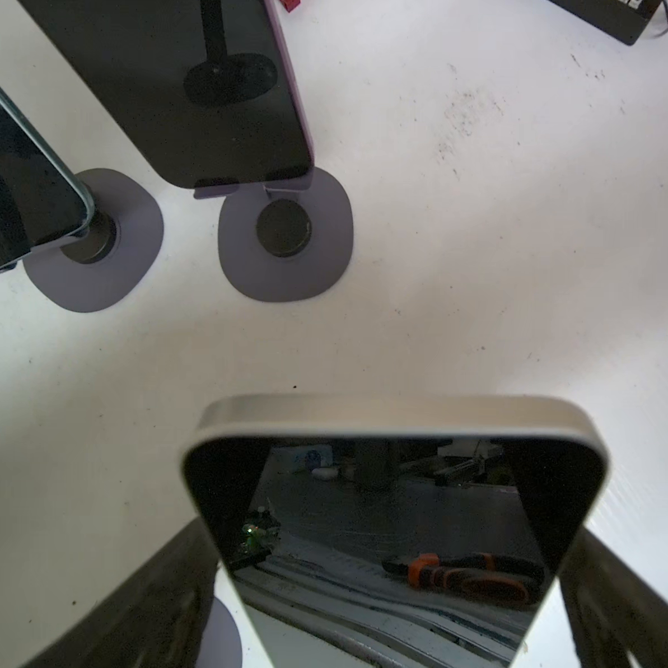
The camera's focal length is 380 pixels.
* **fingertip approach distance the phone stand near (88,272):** 6in
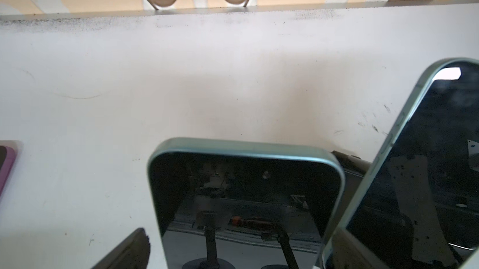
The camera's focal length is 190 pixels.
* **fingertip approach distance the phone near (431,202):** 1in
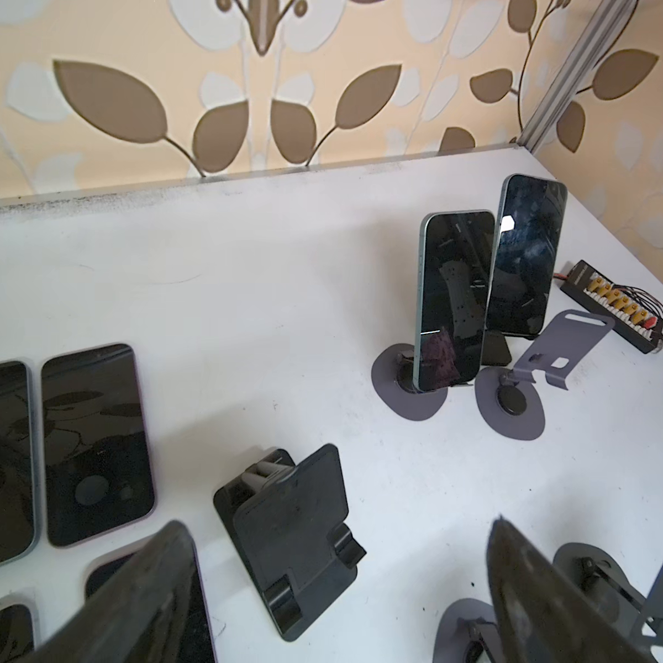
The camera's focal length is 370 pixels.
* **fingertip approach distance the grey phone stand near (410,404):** 10in
